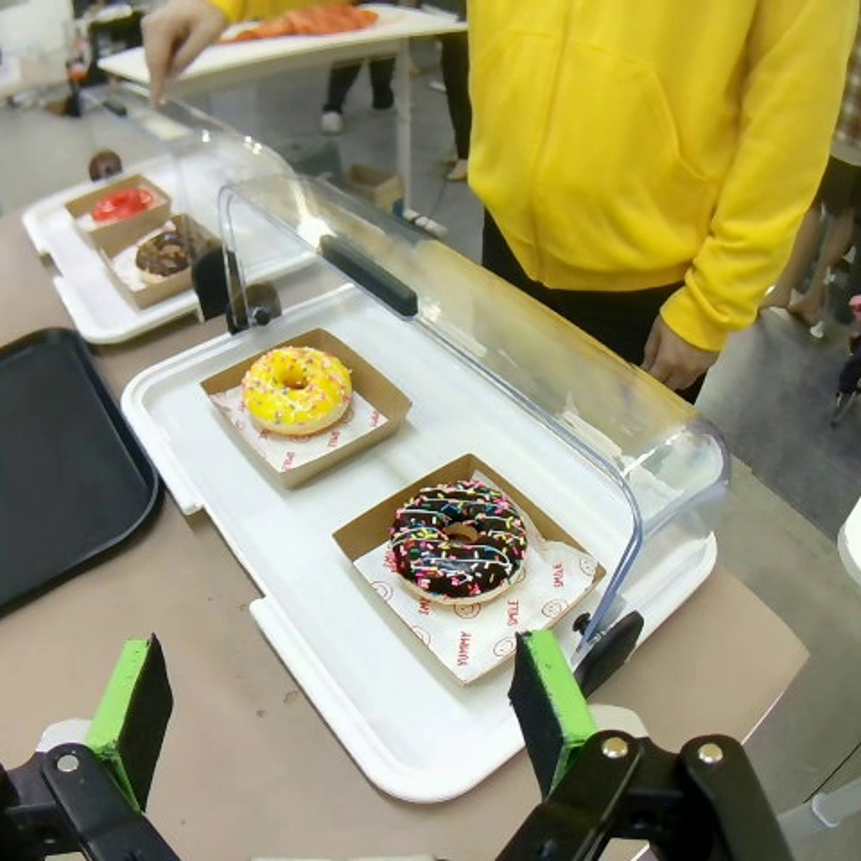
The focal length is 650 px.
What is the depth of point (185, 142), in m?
0.550
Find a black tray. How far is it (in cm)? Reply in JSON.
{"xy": [15, 474], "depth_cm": 55.6}
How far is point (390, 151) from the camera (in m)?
2.609
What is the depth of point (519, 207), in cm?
65.2
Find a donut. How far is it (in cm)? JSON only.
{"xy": [458, 539], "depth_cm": 44.9}
